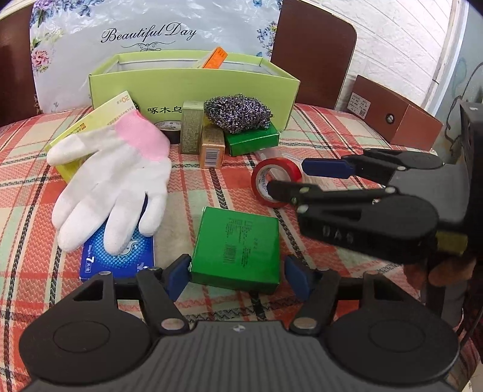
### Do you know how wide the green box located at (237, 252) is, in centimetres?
5.6 centimetres

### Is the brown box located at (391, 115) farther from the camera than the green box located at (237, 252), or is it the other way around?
The brown box

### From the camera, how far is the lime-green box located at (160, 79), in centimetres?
22.2 centimetres

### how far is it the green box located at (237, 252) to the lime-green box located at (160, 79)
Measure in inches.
8.4 inches

